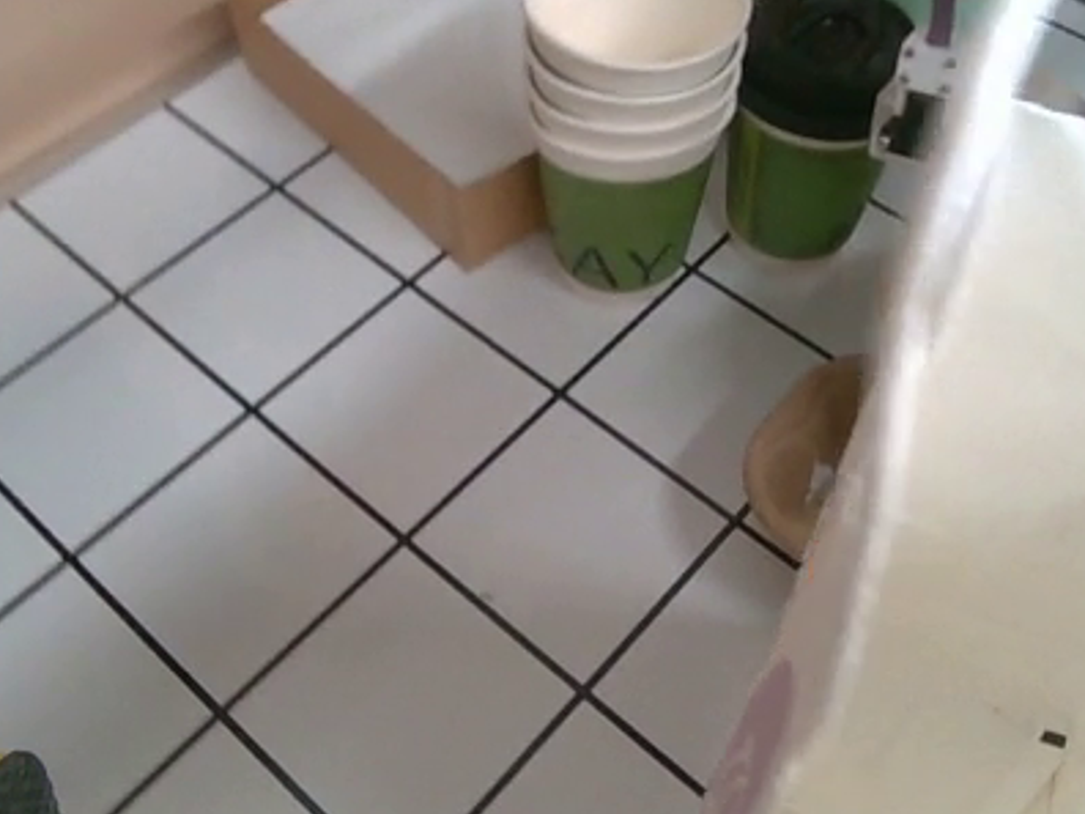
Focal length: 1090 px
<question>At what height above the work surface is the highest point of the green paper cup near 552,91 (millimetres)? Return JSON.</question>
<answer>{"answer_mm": 138}</answer>
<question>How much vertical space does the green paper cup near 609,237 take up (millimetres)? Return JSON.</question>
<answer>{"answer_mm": 82}</answer>
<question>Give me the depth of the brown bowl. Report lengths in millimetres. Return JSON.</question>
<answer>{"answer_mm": 466}</answer>
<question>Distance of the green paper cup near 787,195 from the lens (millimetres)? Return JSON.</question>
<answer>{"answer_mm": 492}</answer>
